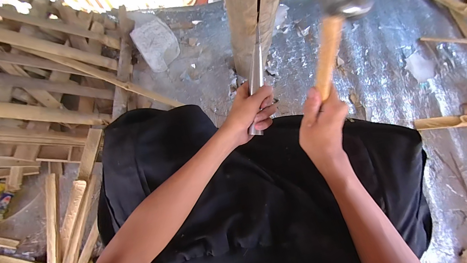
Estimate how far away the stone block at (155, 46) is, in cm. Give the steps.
Edge pixels: (132, 16), (166, 69)
Real size ≈ 20.5 cm
Apparent size = √((166 - 132)² + (69 - 16)²) = 63 px
Focal length ≈ 200 px
Depth = focal length · real size / apparent size = 200 · 20.5 / 63 = 65.1 cm
